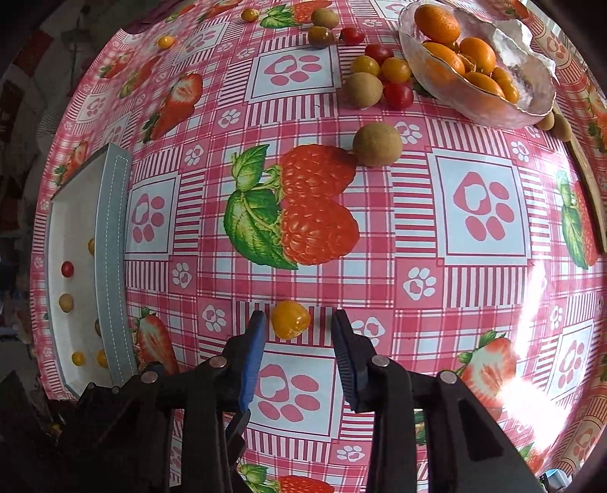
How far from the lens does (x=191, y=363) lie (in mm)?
152

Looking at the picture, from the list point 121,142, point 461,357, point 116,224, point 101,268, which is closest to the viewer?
point 461,357

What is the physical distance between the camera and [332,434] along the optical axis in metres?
0.123

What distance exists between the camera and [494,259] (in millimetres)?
105

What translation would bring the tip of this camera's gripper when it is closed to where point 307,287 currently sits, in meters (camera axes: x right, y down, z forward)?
(0.004, -0.020, 0.005)

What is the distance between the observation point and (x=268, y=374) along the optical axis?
136 millimetres

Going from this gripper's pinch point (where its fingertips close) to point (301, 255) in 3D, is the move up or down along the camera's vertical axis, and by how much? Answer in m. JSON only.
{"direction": "up", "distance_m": 0.038}

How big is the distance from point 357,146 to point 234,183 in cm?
8.4

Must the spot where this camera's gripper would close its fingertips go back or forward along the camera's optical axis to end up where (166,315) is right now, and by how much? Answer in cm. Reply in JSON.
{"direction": "forward", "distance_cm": 3.0}

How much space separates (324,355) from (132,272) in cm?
17.5

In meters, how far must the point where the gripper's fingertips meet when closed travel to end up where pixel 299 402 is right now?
0.056

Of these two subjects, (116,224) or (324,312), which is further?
(116,224)

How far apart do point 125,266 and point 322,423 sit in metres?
0.212

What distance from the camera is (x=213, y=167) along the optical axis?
155 millimetres

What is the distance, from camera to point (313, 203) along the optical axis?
0.136 metres

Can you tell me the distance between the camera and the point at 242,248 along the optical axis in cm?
14.4

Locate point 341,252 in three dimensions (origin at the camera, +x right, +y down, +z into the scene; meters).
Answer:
(0.025, -0.004, 0.130)

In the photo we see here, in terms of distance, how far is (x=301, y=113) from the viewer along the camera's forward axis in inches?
5.55

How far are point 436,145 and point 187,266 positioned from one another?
7.48 inches

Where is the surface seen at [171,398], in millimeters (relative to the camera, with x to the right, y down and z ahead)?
(-44, 49, 62)

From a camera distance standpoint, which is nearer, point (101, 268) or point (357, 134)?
point (357, 134)

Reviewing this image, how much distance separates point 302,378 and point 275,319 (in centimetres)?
4.6

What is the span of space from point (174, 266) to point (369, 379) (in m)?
0.151

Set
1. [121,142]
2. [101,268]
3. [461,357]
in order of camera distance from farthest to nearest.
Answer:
[121,142]
[101,268]
[461,357]

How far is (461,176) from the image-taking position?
11.3 centimetres

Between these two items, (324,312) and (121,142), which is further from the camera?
(121,142)

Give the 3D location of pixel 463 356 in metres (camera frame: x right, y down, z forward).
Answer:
(0.101, 0.060, 0.107)
